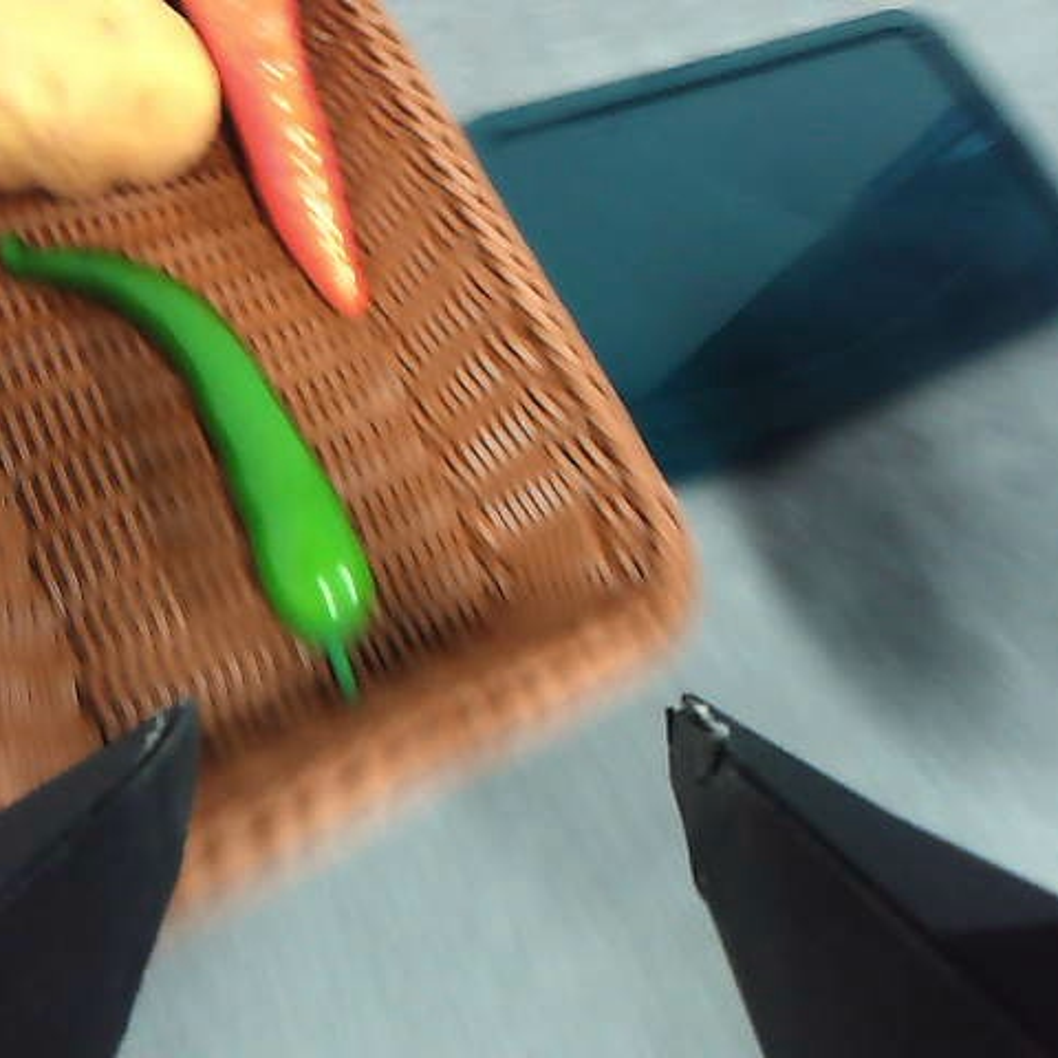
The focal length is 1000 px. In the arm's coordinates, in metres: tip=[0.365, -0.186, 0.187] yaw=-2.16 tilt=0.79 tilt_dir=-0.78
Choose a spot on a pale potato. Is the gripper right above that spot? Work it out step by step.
Pale potato: at (60, 91)
Where the gripper would land: (329, 866)
Offset right in the picture ≈ -0.091 m
Offset up in the picture ≈ 0.204 m
Picture right, in the arm's axes = (cos(yaw), sin(yaw)) = (cos(-2.16), sin(-2.16)) = (-0.556, -0.831)
Picture up, in the arm's axes = (-sin(yaw), cos(yaw)) = (0.831, -0.556)
Move = offset right × picture right + offset up × picture up = -0.091 × (-0.556, -0.831) + 0.204 × (0.831, -0.556) = (0.220, -0.038) m
New position = tip + move = (0.365, -0.186) + (0.220, -0.038) = (0.585, -0.224) m
Distance to move = √(0.220² + (-0.038)²) = 0.223 m
Lined up (within 0.02 m)? 0.223 ≥ 0.02, so no
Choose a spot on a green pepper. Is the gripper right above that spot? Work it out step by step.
Green pepper: at (256, 450)
Where the gripper would land: (329, 866)
Offset right in the picture ≈ -0.029 m
Offset up in the picture ≈ 0.108 m
Picture right, in the arm's axes = (cos(yaw), sin(yaw)) = (cos(-2.16), sin(-2.16)) = (-0.556, -0.831)
Picture up, in the arm's axes = (-sin(yaw), cos(yaw)) = (0.831, -0.556)
Move = offset right × picture right + offset up × picture up = -0.029 × (-0.556, -0.831) + 0.108 × (0.831, -0.556) = (0.106, -0.036) m
New position = tip + move = (0.365, -0.186) + (0.106, -0.036) = (0.471, -0.222) m
Distance to move = √(0.106² + (-0.036)²) = 0.112 m
Lined up (within 0.02 m)? 0.112 ≥ 0.02, so no
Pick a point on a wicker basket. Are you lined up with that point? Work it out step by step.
Wicker basket: at (576, 516)
Where the gripper would land: (329, 866)
Offset right in the picture ≈ 0.066 m
Offset up in the picture ≈ 0.094 m
Picture right, in the arm's axes = (cos(yaw), sin(yaw)) = (cos(-2.16), sin(-2.16)) = (-0.556, -0.831)
Picture up, in the arm's axes = (-sin(yaw), cos(yaw)) = (0.831, -0.556)
Move = offset right × picture right + offset up × picture up = 0.066 × (-0.556, -0.831) + 0.094 × (0.831, -0.556) = (0.041, -0.107) m
New position = tip + move = (0.365, -0.186) + (0.041, -0.107) = (0.406, -0.293) m
Distance to move = √(0.041² + (-0.107)²) = 0.115 m
Lined up (within 0.02 m)? 0.115 ≥ 0.02, so no
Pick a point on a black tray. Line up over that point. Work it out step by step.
Black tray: at (772, 219)
Where the gripper would land: (329, 866)
Offset right in the picture ≈ 0.171 m
Offset up in the picture ≈ 0.252 m
Picture right, in the arm's axes = (cos(yaw), sin(yaw)) = (cos(-2.16), sin(-2.16)) = (-0.556, -0.831)
Picture up, in the arm's axes = (-sin(yaw), cos(yaw)) = (0.831, -0.556)
Move = offset right × picture right + offset up × picture up = 0.171 × (-0.556, -0.831) + 0.252 × (0.831, -0.556) = (0.114, -0.282) m
New position = tip + move = (0.365, -0.186) + (0.114, -0.282) = (0.479, -0.468) m
Distance to move = √(0.114² + (-0.282)²) = 0.304 m
Lined up to begin with (within 0.02 m)? 0.304 ≥ 0.02, so no
